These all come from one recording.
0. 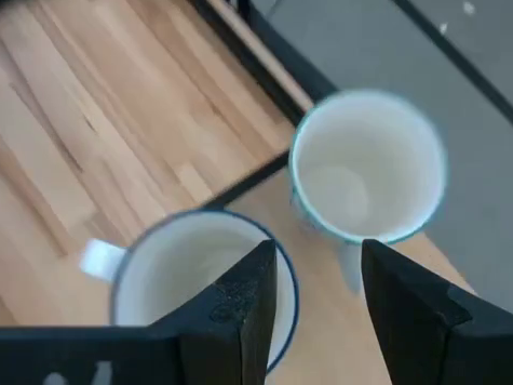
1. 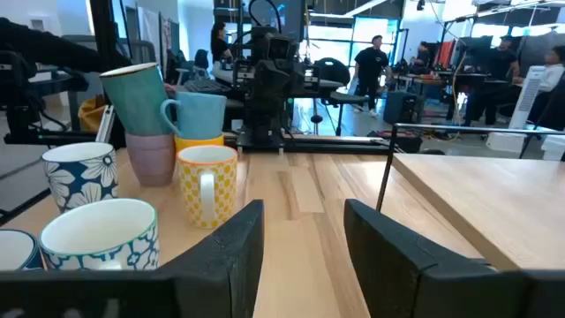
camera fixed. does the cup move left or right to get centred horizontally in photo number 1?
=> Right.
